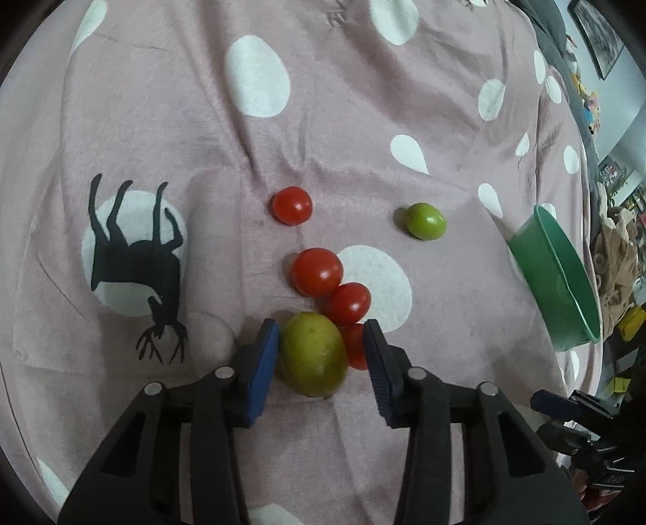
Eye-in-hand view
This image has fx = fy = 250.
[request] If I'm looking through this camera, how far away is the green fruit at (426, 221), in mm?
[reply] 204
[request] Any idea how far the yellow-green fruit at (313, 353) is from pixel (279, 199), in mm?
[reply] 112
[request] Work out how far the red tomato at (355, 345) is from the green fruit at (426, 221). In mm, please.
[reply] 136
